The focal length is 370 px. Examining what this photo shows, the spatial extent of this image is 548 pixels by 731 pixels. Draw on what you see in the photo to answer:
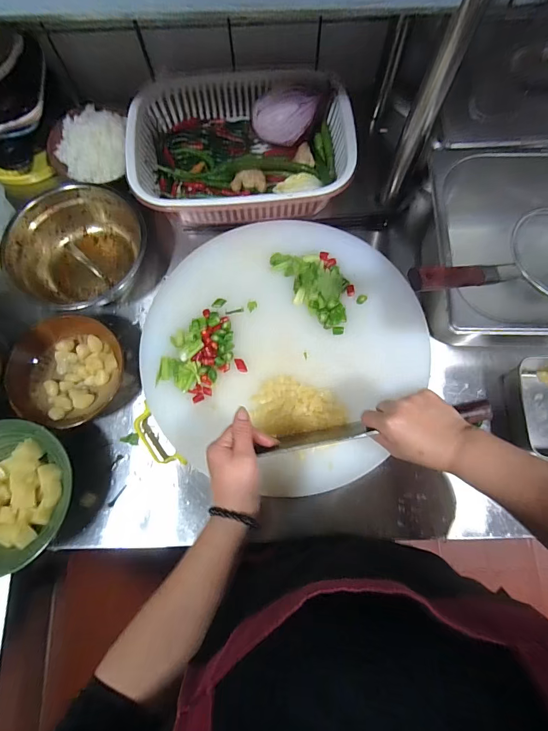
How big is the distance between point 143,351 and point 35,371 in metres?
0.157

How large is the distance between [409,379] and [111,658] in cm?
44.8

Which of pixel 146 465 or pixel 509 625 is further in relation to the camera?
pixel 146 465

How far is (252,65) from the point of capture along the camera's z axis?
62.7 cm

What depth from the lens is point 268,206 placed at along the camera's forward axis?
57.6cm

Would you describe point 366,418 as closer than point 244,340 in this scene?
Yes

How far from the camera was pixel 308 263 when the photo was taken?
21.75 inches

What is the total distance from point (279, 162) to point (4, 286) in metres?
0.470

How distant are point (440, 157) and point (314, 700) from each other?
56.0 centimetres

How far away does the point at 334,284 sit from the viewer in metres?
0.531

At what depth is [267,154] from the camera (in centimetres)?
62.6

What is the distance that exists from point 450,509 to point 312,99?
2.077ft

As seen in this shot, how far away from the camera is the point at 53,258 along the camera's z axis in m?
0.591

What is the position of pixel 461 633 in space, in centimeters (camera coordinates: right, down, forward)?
(9.4, 13.5, 18.6)

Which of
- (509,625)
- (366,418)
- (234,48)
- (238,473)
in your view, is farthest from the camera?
(234,48)

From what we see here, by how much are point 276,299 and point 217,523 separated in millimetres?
327

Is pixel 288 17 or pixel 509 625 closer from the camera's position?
pixel 509 625

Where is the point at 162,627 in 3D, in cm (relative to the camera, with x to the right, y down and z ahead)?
(-9.2, 21.7, 30.5)

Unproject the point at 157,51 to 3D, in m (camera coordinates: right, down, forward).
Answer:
(-0.186, -0.499, 0.586)

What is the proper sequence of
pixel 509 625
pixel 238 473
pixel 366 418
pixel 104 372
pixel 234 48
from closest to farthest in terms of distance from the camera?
pixel 509 625 < pixel 238 473 < pixel 366 418 < pixel 104 372 < pixel 234 48

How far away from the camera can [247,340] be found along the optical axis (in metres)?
0.542

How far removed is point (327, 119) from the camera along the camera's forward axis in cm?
60.5

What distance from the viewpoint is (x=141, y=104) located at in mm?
572
